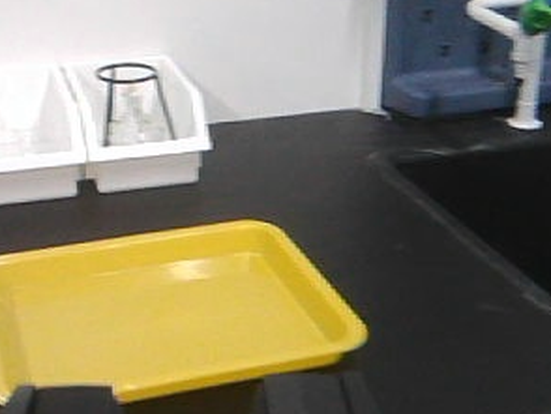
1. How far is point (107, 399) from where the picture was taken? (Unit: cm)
11.6
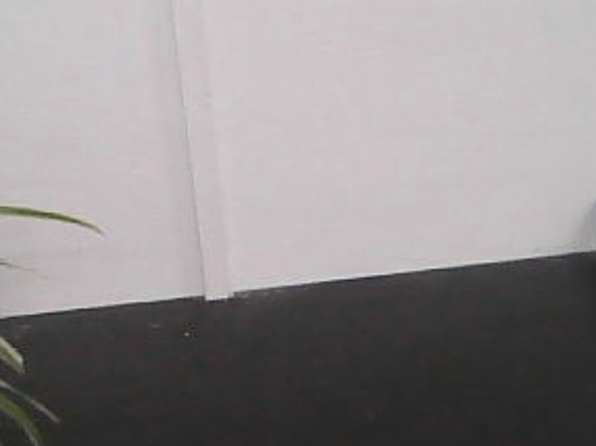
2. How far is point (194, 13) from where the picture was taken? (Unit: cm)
99.8
